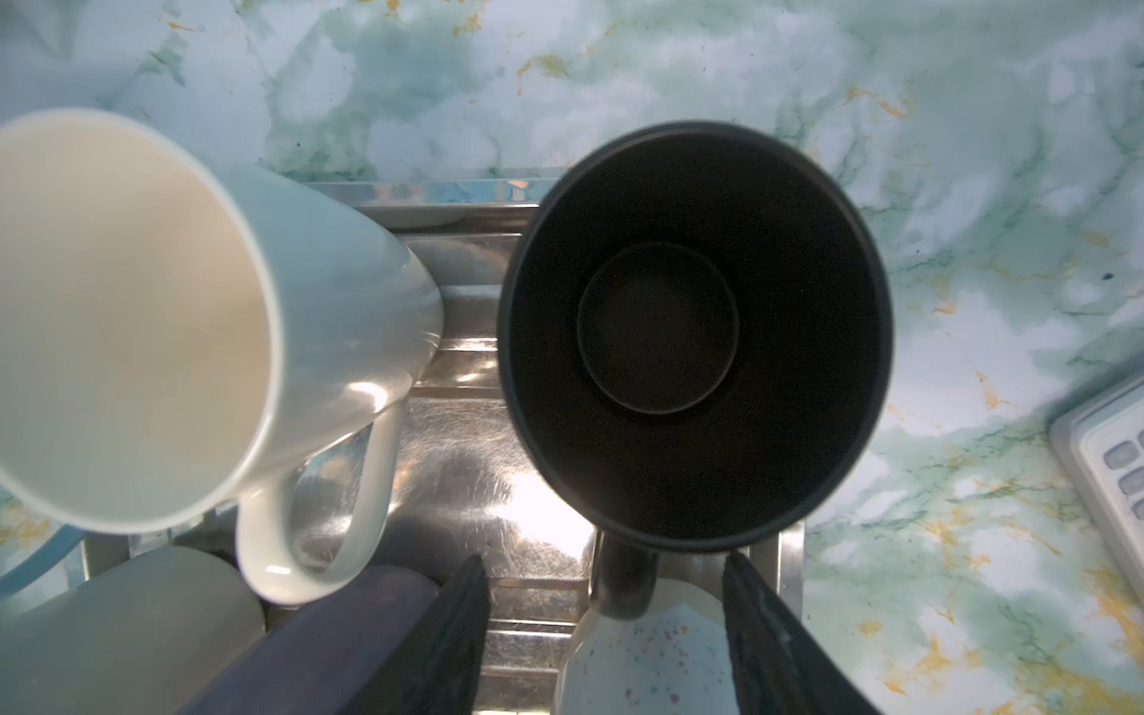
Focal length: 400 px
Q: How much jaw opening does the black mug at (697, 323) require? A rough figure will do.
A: roughly 8 cm
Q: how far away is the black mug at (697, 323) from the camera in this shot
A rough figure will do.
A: Approximately 17 cm.
